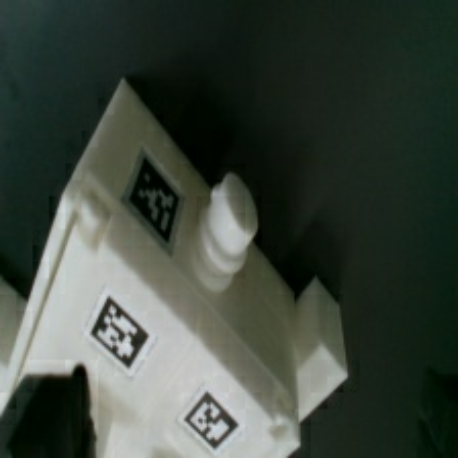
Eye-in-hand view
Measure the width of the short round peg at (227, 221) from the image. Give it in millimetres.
24 millimetres.
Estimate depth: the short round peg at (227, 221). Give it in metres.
0.140 metres.
